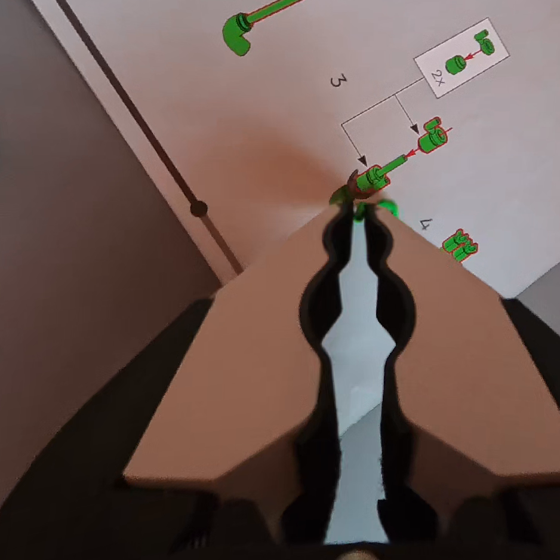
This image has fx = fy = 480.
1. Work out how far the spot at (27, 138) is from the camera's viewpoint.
Roughly 14.8 centimetres
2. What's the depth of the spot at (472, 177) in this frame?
Roughly 16.1 centimetres
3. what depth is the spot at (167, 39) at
Roughly 14.9 centimetres
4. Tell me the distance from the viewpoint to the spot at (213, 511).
Roughly 6.6 centimetres
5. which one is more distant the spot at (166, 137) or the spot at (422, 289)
The spot at (166, 137)
